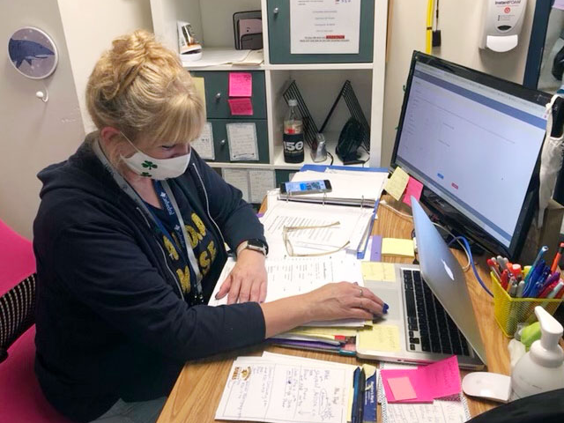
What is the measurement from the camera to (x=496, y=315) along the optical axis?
38.8 inches

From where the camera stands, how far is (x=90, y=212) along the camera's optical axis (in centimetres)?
95

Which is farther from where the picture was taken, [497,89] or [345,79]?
[345,79]

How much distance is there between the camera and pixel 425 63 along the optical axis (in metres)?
1.32

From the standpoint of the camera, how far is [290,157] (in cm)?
203

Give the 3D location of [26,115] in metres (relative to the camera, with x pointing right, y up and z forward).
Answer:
(-0.89, 0.34, 1.69)

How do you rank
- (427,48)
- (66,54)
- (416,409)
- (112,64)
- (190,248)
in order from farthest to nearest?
(427,48), (66,54), (190,248), (112,64), (416,409)

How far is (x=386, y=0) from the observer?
1.71m

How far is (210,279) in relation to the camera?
132 centimetres

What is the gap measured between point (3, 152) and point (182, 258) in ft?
3.40

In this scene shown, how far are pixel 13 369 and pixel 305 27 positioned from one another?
1.42 metres

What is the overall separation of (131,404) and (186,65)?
1.28 meters

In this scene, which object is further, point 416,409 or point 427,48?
point 427,48

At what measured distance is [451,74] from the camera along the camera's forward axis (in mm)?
1208

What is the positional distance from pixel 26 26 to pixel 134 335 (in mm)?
1126

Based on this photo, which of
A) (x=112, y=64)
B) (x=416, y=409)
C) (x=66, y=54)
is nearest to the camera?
(x=416, y=409)

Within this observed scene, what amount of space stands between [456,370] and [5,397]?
3.26ft

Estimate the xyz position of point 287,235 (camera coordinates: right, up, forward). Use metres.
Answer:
(0.02, -0.07, 1.34)

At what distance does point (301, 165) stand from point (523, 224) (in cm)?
112

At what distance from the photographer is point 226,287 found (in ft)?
3.61

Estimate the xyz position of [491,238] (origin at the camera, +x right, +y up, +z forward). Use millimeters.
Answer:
(458, -59, 1100)

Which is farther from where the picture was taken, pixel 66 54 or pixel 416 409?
pixel 66 54

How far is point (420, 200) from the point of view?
1380 millimetres
